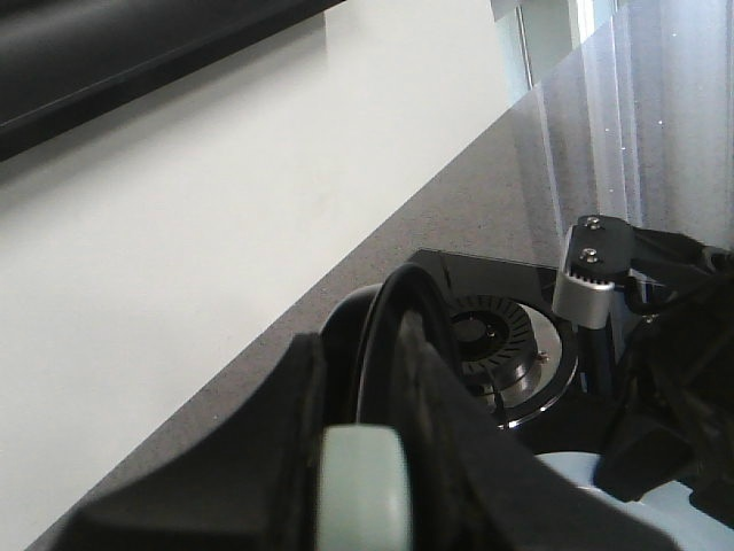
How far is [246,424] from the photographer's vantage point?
8.3 centimetres

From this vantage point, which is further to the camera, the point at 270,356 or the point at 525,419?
the point at 270,356

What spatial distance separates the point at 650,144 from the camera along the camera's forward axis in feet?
2.651

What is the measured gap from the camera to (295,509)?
7.4 cm

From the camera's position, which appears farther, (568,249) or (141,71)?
(141,71)

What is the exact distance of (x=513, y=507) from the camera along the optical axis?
0.205 feet

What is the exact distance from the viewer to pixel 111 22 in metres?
0.442

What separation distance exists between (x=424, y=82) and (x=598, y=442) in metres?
0.598

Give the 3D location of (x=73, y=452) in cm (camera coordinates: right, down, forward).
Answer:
(-27.2, 18.7, 52.5)

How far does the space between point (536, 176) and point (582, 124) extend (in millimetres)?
179

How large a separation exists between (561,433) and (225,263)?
38.1 centimetres

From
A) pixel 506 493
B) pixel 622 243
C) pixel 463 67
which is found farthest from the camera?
pixel 463 67

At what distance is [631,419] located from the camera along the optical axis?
0.289 meters

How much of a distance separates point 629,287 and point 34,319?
18.15 inches

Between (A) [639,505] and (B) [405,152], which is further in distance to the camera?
(B) [405,152]

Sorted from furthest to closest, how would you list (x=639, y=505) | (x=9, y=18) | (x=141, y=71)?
(x=141, y=71) > (x=9, y=18) > (x=639, y=505)

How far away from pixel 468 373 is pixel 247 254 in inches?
11.66

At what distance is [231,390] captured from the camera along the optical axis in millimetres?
618

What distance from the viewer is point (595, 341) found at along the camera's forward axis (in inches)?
20.09

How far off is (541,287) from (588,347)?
0.107 metres

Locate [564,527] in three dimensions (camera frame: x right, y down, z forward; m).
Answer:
(0.021, 0.029, 0.059)

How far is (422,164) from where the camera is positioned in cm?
88.9

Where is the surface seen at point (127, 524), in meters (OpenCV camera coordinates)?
(-0.024, 0.027, 0.056)
